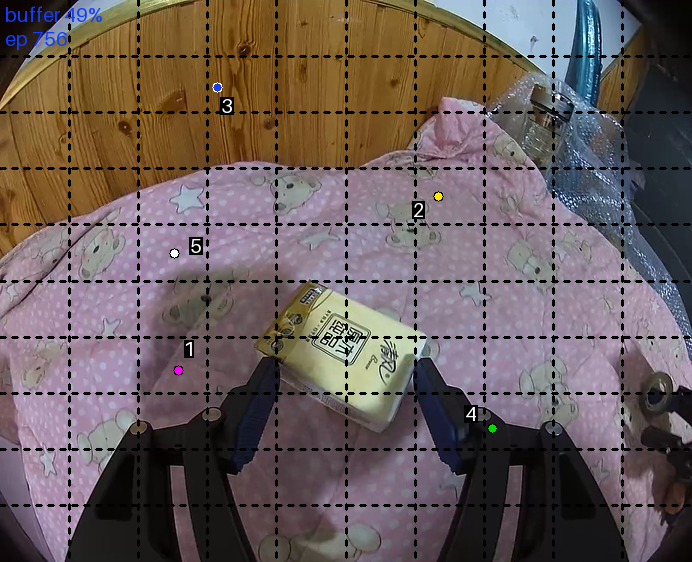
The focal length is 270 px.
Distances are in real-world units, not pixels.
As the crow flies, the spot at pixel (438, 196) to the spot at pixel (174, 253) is 25.6 centimeters.
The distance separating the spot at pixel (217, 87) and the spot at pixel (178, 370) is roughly 22.2 centimeters.
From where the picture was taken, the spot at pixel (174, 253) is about 16.9 centimeters away.
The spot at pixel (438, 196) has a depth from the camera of 25.9 centimeters.
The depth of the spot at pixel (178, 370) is 12.7 centimeters.
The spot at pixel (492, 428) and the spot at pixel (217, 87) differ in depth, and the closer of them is the spot at pixel (492, 428).
